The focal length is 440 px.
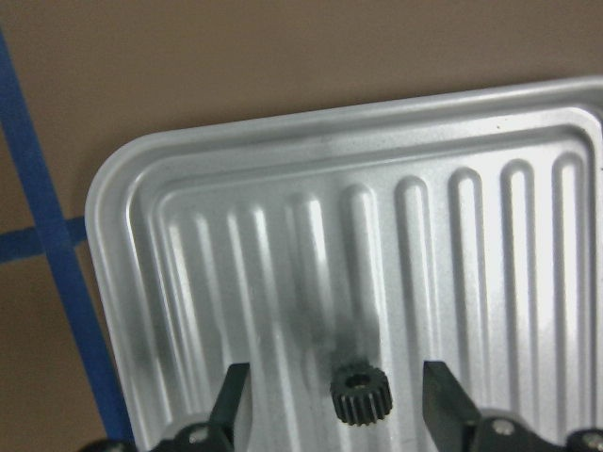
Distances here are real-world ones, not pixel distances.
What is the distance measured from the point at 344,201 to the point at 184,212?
5.6cm

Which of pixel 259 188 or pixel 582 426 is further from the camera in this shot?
pixel 582 426

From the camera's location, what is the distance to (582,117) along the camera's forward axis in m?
0.160

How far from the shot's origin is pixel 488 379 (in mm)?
174

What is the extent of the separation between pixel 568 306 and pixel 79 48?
0.663 feet

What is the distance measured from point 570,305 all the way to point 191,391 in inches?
5.95

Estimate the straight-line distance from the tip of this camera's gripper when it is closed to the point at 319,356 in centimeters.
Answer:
1.2

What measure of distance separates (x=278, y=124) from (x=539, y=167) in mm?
98

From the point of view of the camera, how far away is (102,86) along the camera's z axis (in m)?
0.144

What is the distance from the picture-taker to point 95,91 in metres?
0.144

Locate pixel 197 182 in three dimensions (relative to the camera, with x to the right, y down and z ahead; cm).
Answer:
(-3.8, -1.4, 15.0)

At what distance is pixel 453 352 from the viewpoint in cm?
17.1

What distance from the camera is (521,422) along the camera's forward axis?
179 millimetres

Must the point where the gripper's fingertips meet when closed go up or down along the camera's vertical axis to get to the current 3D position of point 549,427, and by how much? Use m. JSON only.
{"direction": "down", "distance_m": 0.026}

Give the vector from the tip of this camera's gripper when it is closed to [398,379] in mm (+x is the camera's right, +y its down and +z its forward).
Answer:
(25, 1, 10)

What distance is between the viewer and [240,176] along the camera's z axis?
0.495 feet

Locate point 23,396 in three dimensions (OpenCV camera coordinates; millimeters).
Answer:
(-104, 64, 158)

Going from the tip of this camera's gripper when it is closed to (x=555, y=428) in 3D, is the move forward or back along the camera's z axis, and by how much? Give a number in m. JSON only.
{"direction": "forward", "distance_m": 0.022}

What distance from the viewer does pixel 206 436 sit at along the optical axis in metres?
0.106

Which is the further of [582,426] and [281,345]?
[582,426]

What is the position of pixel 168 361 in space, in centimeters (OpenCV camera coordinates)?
(-5.1, 5.1, 15.9)

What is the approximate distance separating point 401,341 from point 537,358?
2.27 inches

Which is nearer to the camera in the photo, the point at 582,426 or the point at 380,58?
the point at 380,58

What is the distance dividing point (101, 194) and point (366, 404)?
11.4 centimetres

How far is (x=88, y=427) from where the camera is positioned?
0.163 m
